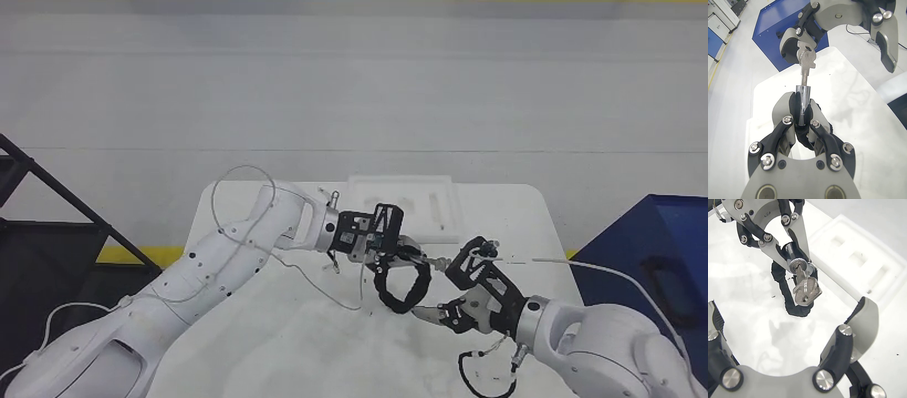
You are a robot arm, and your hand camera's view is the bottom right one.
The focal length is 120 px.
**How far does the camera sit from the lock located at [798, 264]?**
13.8 centimetres

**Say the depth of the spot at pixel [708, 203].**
68.9 centimetres

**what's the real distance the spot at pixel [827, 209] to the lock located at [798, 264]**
143.4 centimetres

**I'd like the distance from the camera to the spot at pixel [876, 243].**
44.7 centimetres

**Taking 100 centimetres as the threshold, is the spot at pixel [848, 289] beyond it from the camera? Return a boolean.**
false

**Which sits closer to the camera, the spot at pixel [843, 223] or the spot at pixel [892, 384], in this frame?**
the spot at pixel [892, 384]

